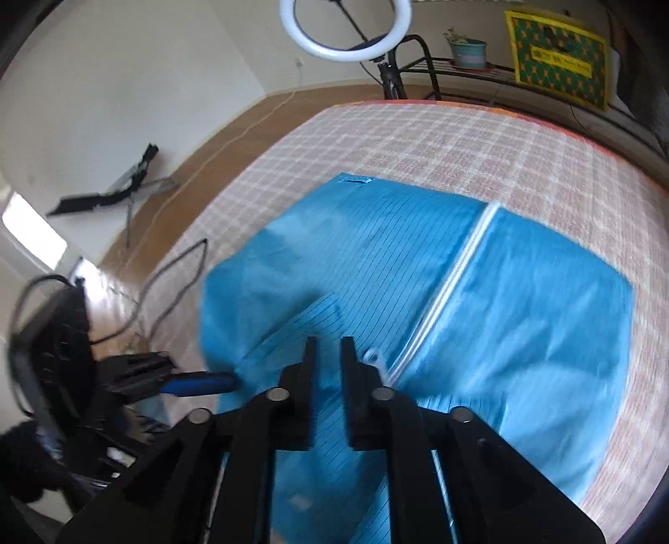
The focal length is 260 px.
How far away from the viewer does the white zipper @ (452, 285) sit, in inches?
about 5.8 in
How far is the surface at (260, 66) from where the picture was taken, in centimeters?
about 172.9 cm
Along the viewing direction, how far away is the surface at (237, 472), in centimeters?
about 4.3 cm
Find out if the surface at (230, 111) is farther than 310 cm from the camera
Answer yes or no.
no
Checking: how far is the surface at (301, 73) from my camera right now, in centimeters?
about 164.9 cm
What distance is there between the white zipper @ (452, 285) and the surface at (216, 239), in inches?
about 15.9 in
